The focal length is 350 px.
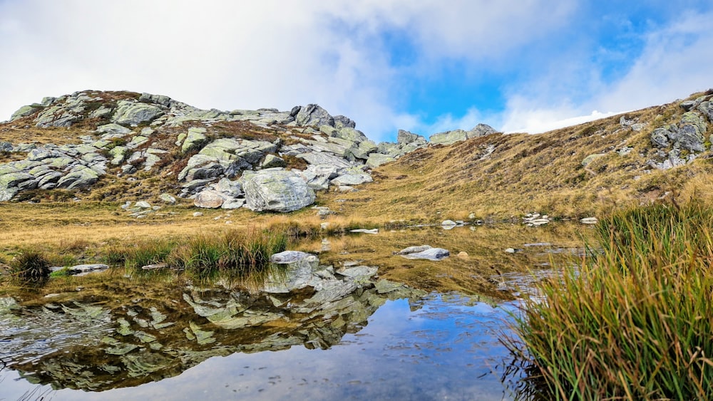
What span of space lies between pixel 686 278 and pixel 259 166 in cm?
5578

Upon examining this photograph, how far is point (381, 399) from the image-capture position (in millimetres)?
4098

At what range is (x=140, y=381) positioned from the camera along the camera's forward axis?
4.95m

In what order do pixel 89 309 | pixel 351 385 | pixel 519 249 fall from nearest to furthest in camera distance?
pixel 351 385 < pixel 89 309 < pixel 519 249

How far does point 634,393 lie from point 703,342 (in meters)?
0.65

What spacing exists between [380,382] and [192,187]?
4931 centimetres

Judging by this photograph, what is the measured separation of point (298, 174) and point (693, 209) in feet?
149

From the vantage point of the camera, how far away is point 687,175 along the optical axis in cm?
2386

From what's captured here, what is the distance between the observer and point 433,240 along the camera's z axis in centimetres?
2053

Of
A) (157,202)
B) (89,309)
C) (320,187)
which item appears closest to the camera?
(89,309)

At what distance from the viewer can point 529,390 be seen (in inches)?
150

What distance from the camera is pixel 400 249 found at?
1716cm

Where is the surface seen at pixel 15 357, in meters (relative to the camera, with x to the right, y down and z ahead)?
(-5.68, 2.61, 5.81)

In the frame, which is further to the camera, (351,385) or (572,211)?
(572,211)

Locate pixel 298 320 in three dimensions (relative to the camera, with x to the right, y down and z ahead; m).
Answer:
(-1.20, 2.50, 7.23)

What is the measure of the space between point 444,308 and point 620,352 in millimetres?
4650

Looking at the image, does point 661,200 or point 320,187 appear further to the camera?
point 320,187

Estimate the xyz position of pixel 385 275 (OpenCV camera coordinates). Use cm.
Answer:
(94, 243, 1134)

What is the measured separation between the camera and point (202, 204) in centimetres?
4384

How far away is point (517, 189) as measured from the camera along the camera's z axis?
3812cm

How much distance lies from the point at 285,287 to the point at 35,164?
5674 centimetres

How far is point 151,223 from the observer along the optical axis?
3569 cm

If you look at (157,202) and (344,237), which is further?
(157,202)
